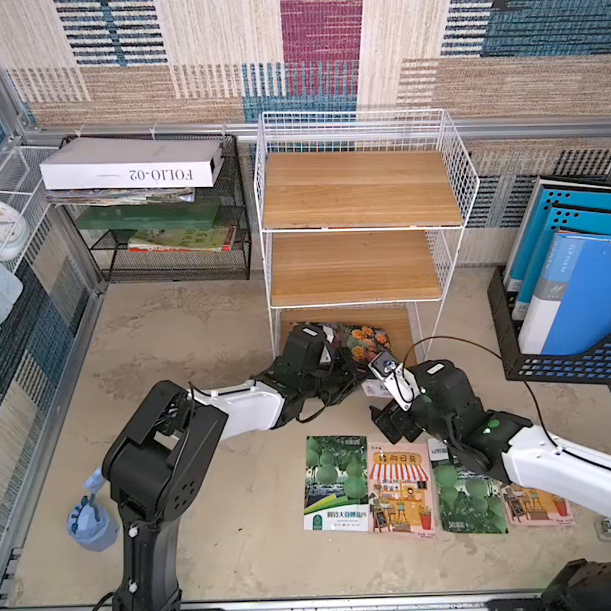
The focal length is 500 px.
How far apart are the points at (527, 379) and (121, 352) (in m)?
0.866
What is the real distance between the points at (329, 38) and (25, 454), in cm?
95.1
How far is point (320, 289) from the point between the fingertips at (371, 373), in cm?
19.9
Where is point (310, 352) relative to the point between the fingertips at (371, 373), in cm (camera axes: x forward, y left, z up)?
-16.3, 11.4, 5.0
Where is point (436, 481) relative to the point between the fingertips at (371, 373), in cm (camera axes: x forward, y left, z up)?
-5.0, -11.1, -18.9
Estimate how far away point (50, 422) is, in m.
1.039
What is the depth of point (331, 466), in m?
0.915
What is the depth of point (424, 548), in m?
0.828
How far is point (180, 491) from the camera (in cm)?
51.8
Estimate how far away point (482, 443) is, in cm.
62.3
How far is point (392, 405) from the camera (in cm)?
77.9
